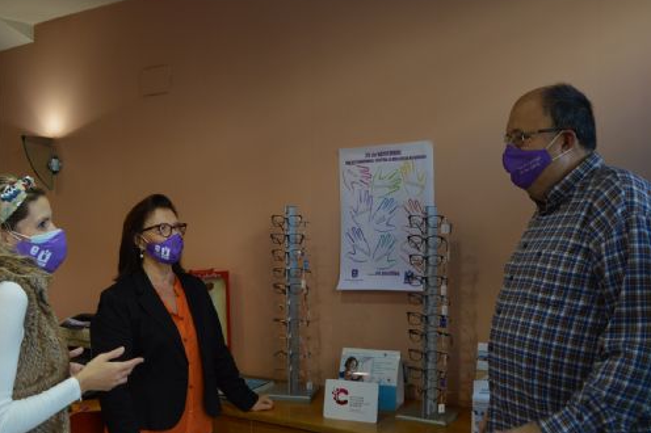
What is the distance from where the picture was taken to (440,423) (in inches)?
85.2

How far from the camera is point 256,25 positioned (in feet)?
9.48

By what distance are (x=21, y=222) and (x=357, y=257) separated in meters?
1.44

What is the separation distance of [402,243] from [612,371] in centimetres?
133

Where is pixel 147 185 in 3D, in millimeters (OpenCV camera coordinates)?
(-952, -165, 3259)

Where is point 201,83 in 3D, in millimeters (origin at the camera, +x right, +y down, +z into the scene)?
(-618, -661, 3060)

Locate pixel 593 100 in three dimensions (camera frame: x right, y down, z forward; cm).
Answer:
(91, -39, 217)

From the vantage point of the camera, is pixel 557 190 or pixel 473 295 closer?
pixel 557 190

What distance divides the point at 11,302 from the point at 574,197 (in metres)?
1.29

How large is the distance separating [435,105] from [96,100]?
6.57ft

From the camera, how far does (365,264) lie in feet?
8.51

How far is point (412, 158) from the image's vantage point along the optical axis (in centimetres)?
250

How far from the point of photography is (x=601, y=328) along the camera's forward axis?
4.34ft

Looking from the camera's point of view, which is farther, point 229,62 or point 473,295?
point 229,62

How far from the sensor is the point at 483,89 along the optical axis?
236 cm

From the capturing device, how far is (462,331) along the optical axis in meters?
2.40

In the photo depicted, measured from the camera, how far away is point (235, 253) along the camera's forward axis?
297cm

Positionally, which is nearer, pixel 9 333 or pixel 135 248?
pixel 9 333

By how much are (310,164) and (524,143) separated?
1.32 m

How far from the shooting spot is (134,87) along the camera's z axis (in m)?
3.31

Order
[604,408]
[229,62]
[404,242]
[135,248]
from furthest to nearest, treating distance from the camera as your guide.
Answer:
1. [229,62]
2. [404,242]
3. [135,248]
4. [604,408]

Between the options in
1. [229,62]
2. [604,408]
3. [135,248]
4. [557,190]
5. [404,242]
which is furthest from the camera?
[229,62]

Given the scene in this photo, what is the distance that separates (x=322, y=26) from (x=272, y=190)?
752mm
